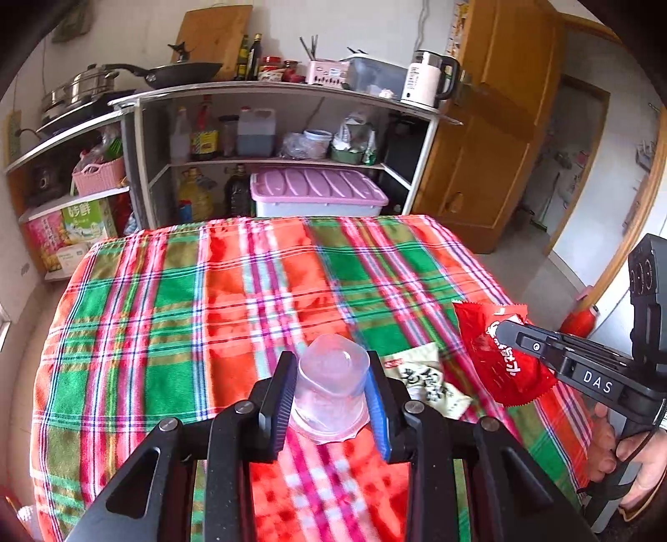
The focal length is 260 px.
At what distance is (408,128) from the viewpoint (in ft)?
3.586

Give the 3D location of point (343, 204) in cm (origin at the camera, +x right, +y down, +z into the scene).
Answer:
(4.7, -33.0, 93.1)

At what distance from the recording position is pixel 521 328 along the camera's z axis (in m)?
0.149

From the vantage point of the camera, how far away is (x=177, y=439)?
5.5 centimetres

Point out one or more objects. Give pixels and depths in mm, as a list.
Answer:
- green-and-white packet (425, 380): 195 mm

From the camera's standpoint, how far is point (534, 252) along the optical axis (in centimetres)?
186.5

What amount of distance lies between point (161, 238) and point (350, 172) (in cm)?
107.7

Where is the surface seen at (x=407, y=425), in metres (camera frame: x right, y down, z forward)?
(0.023, 0.041, 0.069)

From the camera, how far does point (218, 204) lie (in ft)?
3.594

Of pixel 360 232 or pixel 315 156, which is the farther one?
pixel 315 156

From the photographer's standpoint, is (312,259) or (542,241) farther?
(542,241)

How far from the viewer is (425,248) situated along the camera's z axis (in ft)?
1.174

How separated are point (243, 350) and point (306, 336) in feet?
0.180

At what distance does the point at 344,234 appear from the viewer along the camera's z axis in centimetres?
34.1

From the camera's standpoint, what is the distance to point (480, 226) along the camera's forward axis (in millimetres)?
1322

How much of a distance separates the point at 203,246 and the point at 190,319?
0.107 meters

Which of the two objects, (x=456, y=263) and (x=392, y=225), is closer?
(x=456, y=263)

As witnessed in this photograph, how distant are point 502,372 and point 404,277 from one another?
0.174 metres
